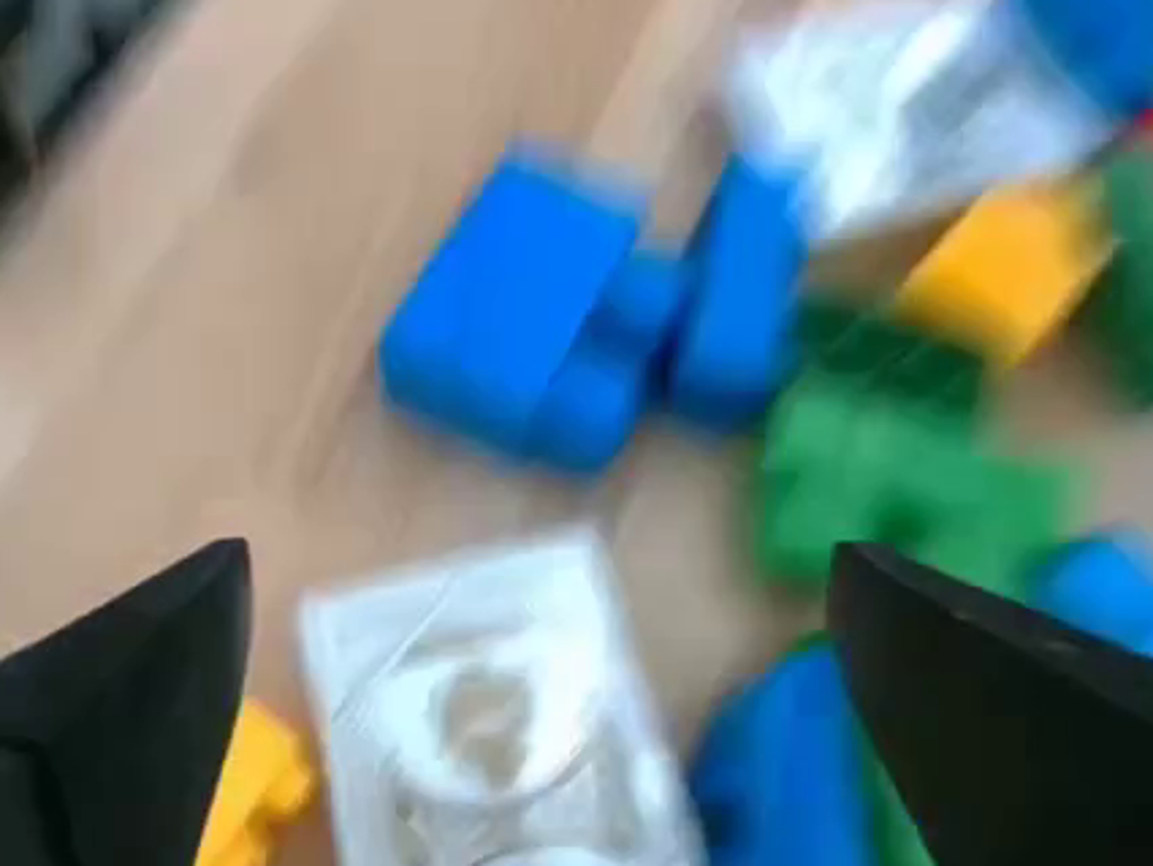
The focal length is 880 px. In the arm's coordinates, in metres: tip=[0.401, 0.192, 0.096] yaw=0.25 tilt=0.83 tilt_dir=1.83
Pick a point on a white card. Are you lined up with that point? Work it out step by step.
White card: pixel (503, 709)
Where the gripper would land if lowered vertically: (516, 693)
Error right in the picture ≈ -0.003 m
Error up in the picture ≈ -0.003 m
Picture right, in the arm's axes = (cos(yaw), sin(yaw)) = (cos(0.25), sin(0.25)) = (0.969, 0.247)
Picture up, in the arm's axes = (-sin(yaw), cos(yaw)) = (-0.247, 0.969)
Move = error right × picture right + error up × picture up = -0.003 × (0.969, 0.247) + (-0.003) × (-0.247, 0.969) = (-0.002, -0.004) m
Target = tip + move = (0.401, 0.192) + (-0.002, -0.004) = (0.399, 0.188) m
Length of the move = √((-0.002)² + (-0.004)²) = 0.004 m
Lined up (within 0.02 m)? 0.004 < 0.02, so yes
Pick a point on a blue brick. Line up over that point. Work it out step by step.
Blue brick: pixel (527, 302)
Where the gripper would land if lowered vertically: (516, 693)
Error right in the picture ≈ 0.003 m
Error up in the picture ≈ 0.079 m
Picture right, in the arm's axes = (cos(yaw), sin(yaw)) = (cos(0.25), sin(0.25)) = (0.969, 0.247)
Picture up, in the arm's axes = (-sin(yaw), cos(yaw)) = (-0.247, 0.969)
Move = error right × picture right + error up × picture up = 0.003 × (0.969, 0.247) + 0.079 × (-0.247, 0.969) = (-0.017, 0.077) m
Target = tip + move = (0.401, 0.192) + (-0.017, 0.077) = (0.384, 0.269) m
Length of the move = √((-0.017)² + 0.077²) = 0.079 m
Lined up to begin with (within 0.02 m)? 0.079 ≥ 0.02, so no
